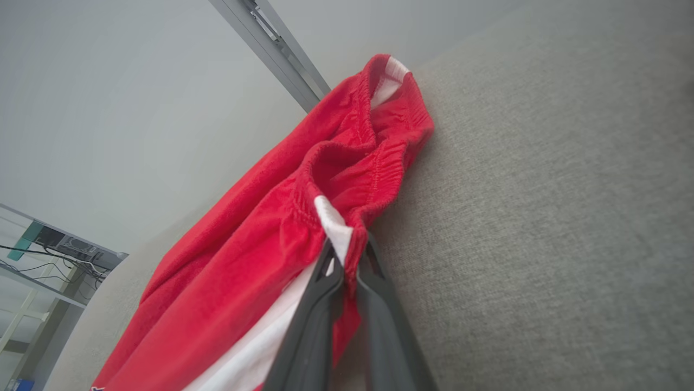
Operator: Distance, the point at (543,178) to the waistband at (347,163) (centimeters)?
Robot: 10.1 centimetres
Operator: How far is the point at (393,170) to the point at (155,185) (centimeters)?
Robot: 80.5 centimetres
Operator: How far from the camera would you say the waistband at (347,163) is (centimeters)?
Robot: 16.6 centimetres
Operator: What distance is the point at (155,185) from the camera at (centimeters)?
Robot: 72.8 centimetres
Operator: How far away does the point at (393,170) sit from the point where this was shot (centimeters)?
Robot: 14.8 centimetres
